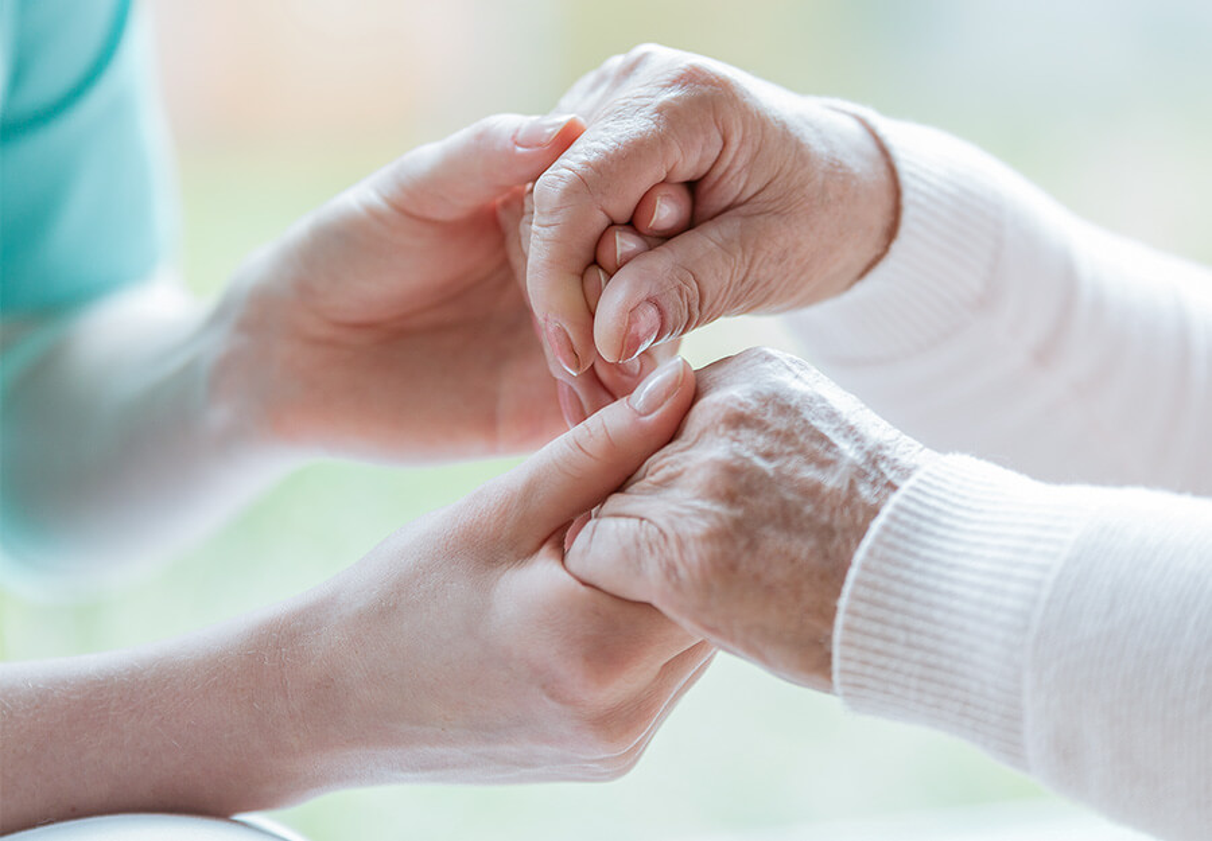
**Could you estimate how far the spot at pixel (1014, 697) is from the camera? In cm, please.**
48.8 centimeters

**Could you estimate how far the ribbed sweater cuff at pixel (952, 602) is from the camera? In cm, please.**
49.8 centimeters

**Could you estimate how far the spot at pixel (618, 339) is from the camera? In cm, please.**
57.3 centimeters

**Could you estimate how far the spot at pixel (979, 639) is from the camera? In cm, please.**
49.2 centimeters

